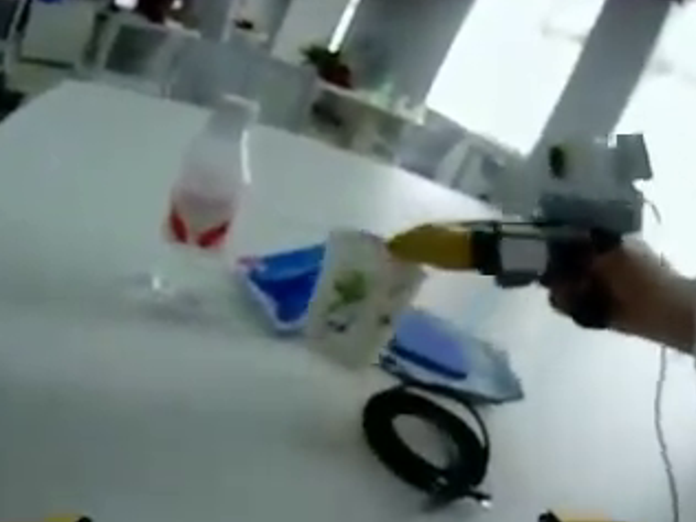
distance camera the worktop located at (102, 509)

19.3 centimeters.

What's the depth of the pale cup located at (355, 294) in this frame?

30.9 centimeters.

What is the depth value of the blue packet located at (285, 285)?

42.2 centimeters.

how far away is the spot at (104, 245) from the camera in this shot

40.5 centimeters.

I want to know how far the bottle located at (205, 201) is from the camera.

32.6 centimeters.

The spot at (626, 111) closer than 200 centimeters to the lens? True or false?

False.

